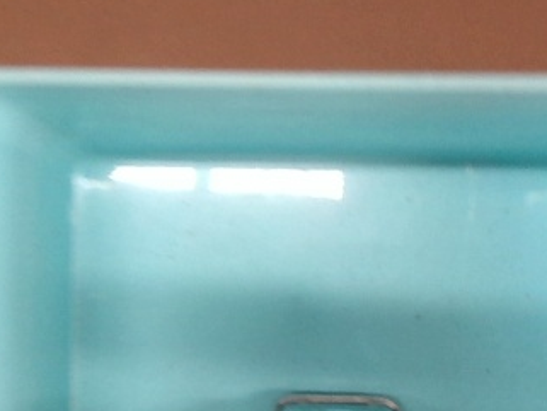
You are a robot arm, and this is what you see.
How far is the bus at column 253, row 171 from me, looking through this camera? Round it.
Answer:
No bus visible
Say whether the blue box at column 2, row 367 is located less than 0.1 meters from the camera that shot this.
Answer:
Nope
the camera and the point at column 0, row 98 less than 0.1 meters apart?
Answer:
Nope
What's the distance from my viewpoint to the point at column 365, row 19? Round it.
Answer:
0.29 meters
